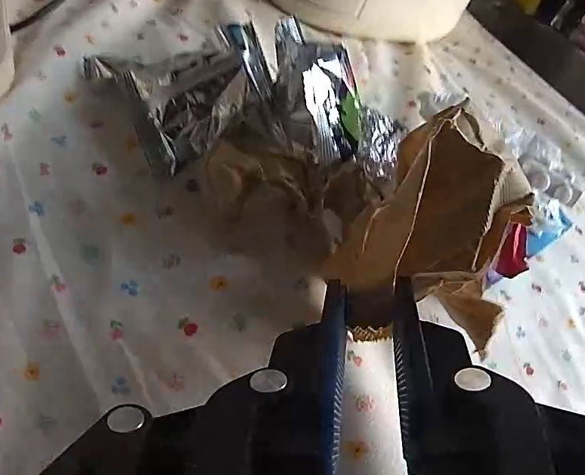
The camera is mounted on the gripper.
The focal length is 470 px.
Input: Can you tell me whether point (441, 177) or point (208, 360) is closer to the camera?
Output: point (441, 177)
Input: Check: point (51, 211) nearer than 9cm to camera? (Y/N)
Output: N
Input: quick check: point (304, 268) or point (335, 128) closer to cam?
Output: point (335, 128)
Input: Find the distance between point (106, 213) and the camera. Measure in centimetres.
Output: 19.6cm
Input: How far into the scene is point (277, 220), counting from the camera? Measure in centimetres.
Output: 22.1cm
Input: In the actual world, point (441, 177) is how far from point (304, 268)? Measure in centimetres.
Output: 10.2cm
